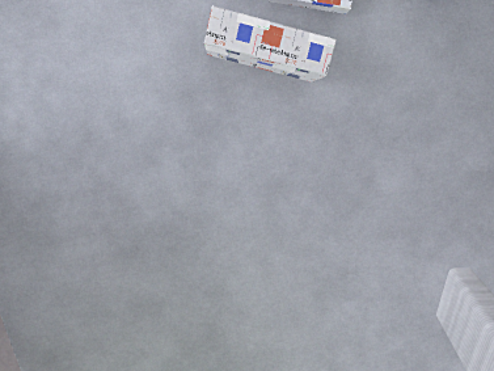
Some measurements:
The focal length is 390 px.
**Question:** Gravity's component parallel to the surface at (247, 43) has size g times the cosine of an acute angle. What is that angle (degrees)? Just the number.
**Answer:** 90

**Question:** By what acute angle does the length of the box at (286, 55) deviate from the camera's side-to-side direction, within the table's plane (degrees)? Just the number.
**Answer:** 14

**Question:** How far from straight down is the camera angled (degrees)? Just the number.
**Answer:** 10

